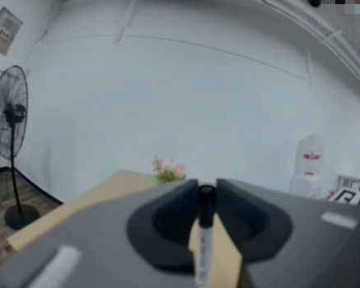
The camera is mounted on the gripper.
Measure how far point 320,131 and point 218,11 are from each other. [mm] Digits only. 2299
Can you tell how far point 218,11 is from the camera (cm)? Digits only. 101.7
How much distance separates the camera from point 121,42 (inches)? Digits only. 42.7
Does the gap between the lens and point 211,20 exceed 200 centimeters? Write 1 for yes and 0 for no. 0
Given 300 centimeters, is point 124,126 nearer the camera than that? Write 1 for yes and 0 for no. 1
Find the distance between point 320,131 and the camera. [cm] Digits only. 111.1
